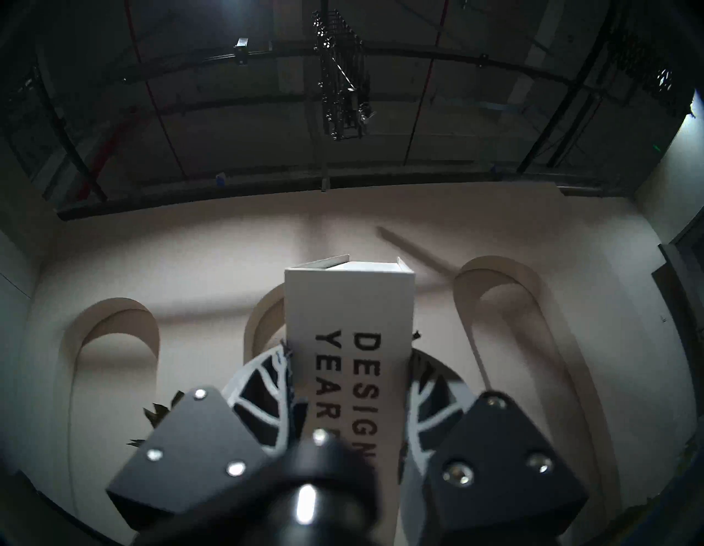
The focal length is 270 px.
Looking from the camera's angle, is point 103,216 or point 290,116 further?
point 290,116

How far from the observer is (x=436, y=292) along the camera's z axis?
170.7 cm

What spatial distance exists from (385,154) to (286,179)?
2.433m

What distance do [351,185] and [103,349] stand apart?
2.179 meters

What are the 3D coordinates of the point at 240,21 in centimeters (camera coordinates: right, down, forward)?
(-99.6, -233.6, 202.2)

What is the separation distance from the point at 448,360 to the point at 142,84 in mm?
4119

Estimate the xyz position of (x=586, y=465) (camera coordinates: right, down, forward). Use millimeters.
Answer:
(1541, 1233, 1297)

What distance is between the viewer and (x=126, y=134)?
2934 mm

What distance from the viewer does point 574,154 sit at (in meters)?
3.812

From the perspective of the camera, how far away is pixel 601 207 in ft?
8.771

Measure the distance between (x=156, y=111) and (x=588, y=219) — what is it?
5121mm

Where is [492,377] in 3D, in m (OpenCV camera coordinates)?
(0.924, 0.657, 1.625)

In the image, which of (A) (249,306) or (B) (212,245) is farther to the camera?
(B) (212,245)

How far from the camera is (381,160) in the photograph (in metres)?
4.118

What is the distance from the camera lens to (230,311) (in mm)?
1551

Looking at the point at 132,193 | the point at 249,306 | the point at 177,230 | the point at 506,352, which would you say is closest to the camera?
the point at 249,306

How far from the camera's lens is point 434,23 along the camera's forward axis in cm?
255.8

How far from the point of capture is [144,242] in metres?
1.765

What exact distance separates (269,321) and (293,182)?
1109 millimetres

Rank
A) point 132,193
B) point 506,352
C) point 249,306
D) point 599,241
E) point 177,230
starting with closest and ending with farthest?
point 249,306, point 506,352, point 177,230, point 132,193, point 599,241

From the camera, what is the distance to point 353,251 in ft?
6.031

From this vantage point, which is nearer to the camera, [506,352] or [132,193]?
[506,352]

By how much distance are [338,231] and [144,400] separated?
1.640 meters
